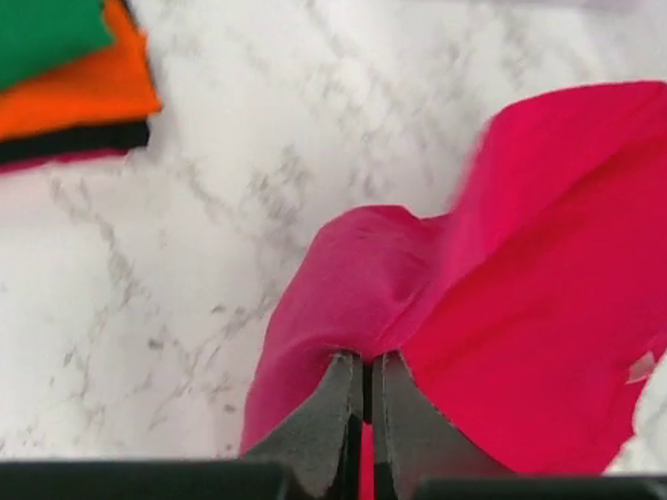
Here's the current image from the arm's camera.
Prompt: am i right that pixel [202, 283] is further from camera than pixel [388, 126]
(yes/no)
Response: No.

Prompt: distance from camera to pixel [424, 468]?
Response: 71 millimetres.

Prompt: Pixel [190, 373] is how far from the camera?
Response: 535 millimetres.

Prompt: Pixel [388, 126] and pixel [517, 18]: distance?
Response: 271 millimetres.

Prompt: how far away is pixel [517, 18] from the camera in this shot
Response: 787 millimetres.

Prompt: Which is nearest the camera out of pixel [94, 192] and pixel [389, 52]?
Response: Pixel [94, 192].

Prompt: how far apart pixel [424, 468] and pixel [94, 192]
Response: 566 millimetres.

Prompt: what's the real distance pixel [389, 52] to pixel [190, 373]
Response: 437 millimetres.

